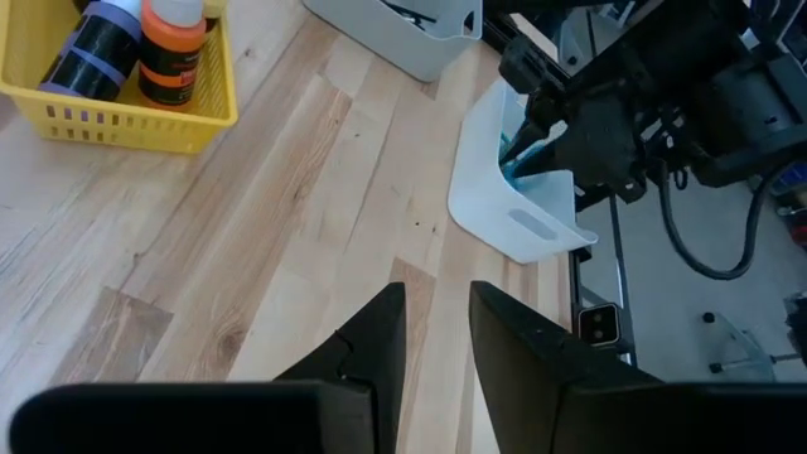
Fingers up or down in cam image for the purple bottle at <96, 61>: Up.
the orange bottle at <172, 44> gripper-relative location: 15.0cm left, 7.7cm up, 16.7cm forward.
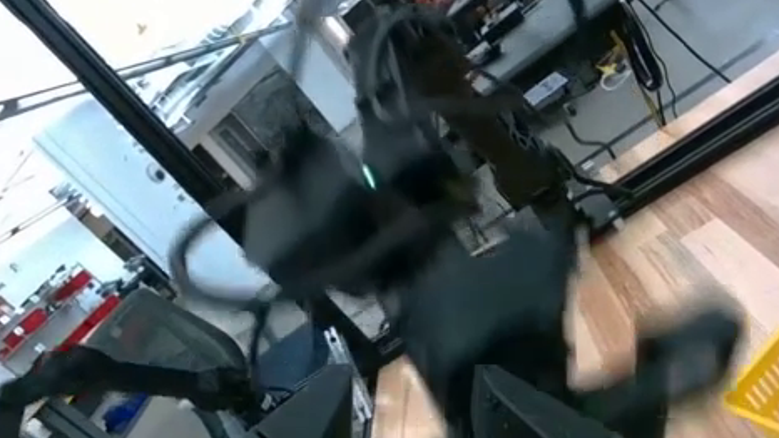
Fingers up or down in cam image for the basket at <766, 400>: Down.
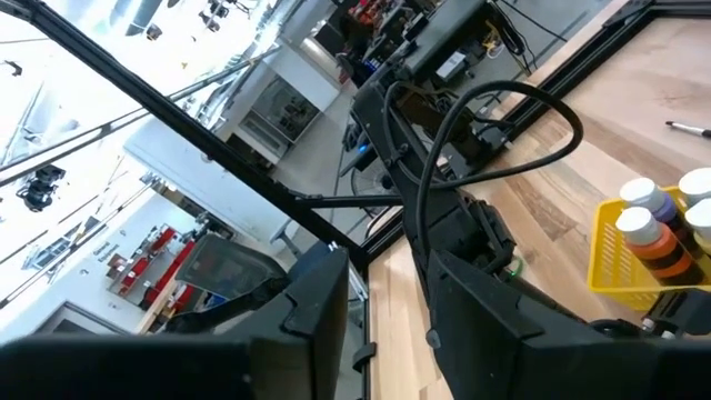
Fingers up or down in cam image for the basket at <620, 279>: Down.
